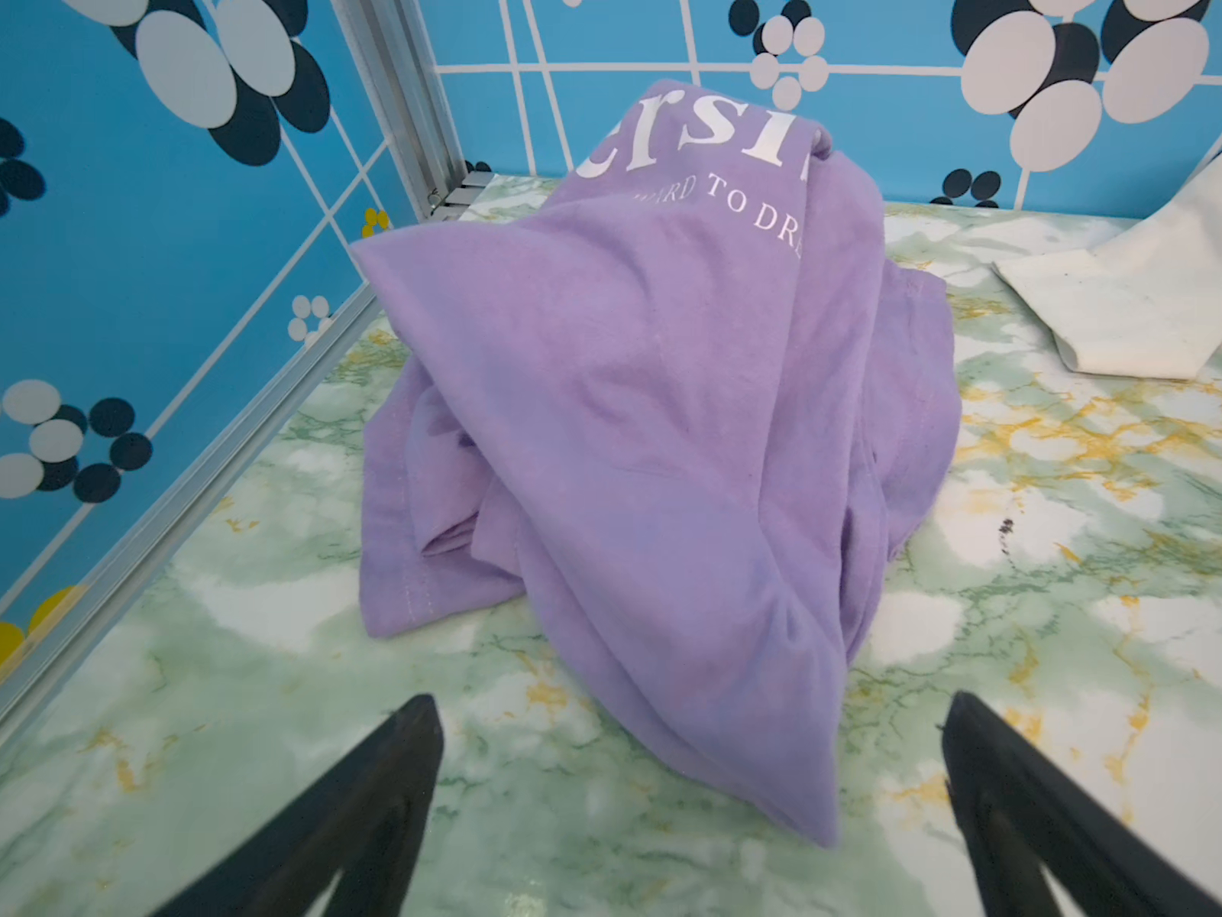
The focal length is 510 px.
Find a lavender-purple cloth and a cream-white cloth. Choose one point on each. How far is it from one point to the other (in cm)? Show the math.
Lavender-purple cloth: pixel (665, 425), depth ≈ 18.1 cm
Cream-white cloth: pixel (1143, 300), depth ≈ 27.7 cm
Gap in the image plane ≈ 26.1 cm
Depth gap = 27.7 − 18.1 = 9.6 cm
Distance = √(gap in the image plane² + depth gap²) = √(26.1² + 9.6²) = 27.8 cm
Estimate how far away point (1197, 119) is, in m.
0.352
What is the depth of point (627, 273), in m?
0.186
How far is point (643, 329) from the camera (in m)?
0.180
